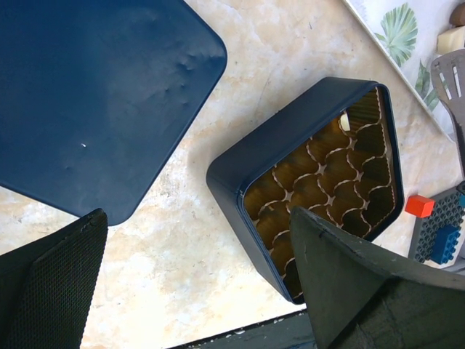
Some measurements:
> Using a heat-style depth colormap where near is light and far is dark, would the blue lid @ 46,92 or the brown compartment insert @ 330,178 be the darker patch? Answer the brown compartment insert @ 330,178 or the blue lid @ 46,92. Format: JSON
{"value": "the brown compartment insert"}
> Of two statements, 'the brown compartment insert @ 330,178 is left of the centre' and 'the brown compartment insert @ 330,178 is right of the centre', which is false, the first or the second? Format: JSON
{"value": "the first"}
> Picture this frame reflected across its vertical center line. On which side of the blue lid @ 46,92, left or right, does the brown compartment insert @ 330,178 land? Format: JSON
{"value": "left"}
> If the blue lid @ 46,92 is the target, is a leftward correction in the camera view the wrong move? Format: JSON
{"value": "no"}
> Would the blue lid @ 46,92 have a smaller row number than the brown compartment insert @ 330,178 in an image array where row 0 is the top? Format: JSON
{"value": "yes"}
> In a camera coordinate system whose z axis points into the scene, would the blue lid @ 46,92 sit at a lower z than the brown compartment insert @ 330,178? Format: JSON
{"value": "yes"}
